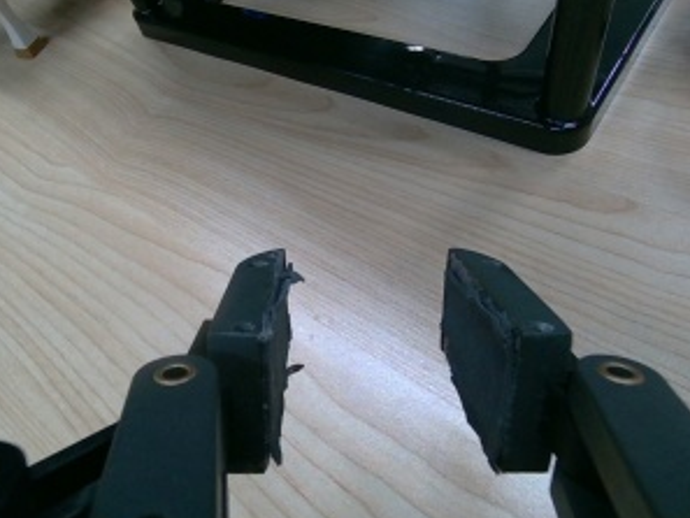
Operator: Depth estimate for the point at (45, 166), please. A rough figure will do.
Robot: 26 centimetres
Operator: farther from camera: the point at (660, 358) or the point at (444, 219)?
Robot: The point at (444, 219)
Operator: The point at (475, 59) is it farther from camera than the point at (614, 203)? (yes/no)
Robot: Yes
Operator: The point at (365, 423) vs the point at (463, 212), which is nearer the lens?
Robot: The point at (365, 423)
Operator: I'd like to know the distance between the point at (365, 423) and the point at (444, 219). A rough figure will do.
Robot: 8 centimetres
